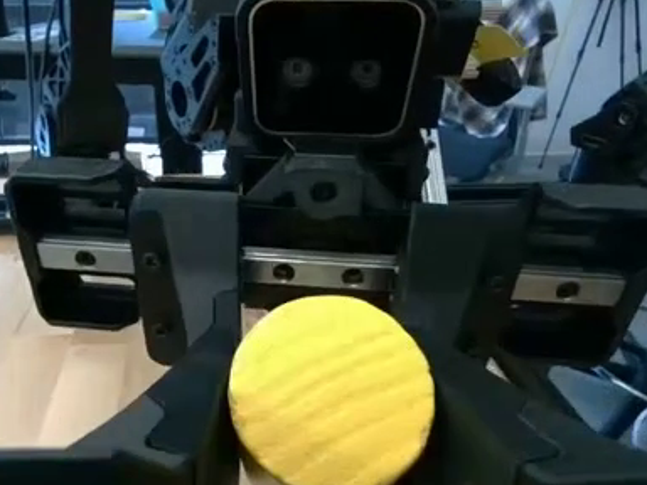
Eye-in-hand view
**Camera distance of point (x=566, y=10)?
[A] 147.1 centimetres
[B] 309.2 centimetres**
B

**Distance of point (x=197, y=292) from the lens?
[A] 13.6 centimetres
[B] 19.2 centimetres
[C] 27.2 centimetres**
A

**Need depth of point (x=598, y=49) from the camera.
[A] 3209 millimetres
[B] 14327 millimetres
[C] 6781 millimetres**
A

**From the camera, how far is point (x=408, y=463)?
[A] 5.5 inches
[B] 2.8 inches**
B

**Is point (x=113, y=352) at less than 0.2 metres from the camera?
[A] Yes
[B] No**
B

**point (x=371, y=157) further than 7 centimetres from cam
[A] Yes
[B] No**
A

